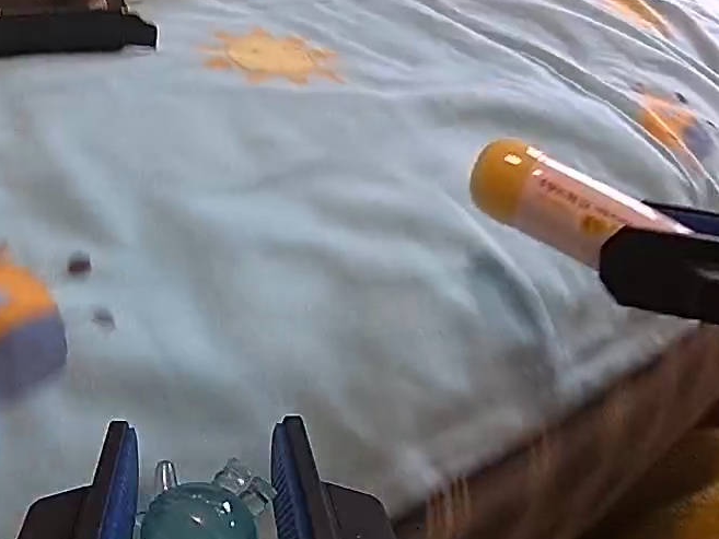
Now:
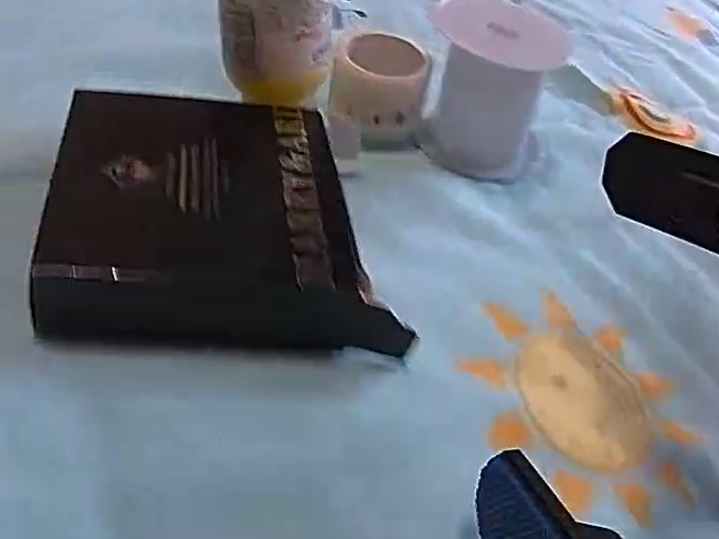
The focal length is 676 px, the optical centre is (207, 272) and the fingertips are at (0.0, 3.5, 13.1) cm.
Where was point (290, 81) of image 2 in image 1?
out of view
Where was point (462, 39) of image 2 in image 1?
out of view
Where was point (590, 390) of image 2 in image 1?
[275, 53]
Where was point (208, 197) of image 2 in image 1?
out of view
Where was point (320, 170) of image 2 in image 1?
out of view
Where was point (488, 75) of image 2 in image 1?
out of view
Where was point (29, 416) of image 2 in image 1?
out of view
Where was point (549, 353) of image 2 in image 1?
[249, 43]
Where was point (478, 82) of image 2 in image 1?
out of view
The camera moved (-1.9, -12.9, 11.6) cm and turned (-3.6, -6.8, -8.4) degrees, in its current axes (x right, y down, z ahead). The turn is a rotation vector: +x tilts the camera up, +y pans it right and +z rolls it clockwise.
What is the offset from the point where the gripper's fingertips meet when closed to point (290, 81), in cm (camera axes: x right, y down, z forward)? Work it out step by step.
In image 1: out of view, so can't triangulate
Depth by eye ≈ 17.6 cm
Right of the camera = (x − centre x) × depth / focal length = (290 − 207) × 17.6 / 676 = 2.2 cm
Down from the camera = (y − centre y) × depth / focal length = (81 − 272) × 17.6 / 676 = -5.0 cm
From the fingertips = (right, down, depth) − fingertips = (2.2, -5.0, 17.6) − (0.0, 3.5, 13.1) = (2.2, -8.5, 4.5) cm
Would closing now pinch that exact spot? no
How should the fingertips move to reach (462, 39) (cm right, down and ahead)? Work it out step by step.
In image 1: out of view, so can't triangulate
Depth by eye ≈ 18.3 cm
Right of the camera ≈ 7.6 cm
Down from the camera ≈ -6.9 cm
From the fingertips = (right, down, depth) − fingertips = (7.6, -6.9, 18.3) − (0.0, 3.5, 13.1) = (7.6, -10.4, 5.2) cm
Would closing now pinch that exact spot? no
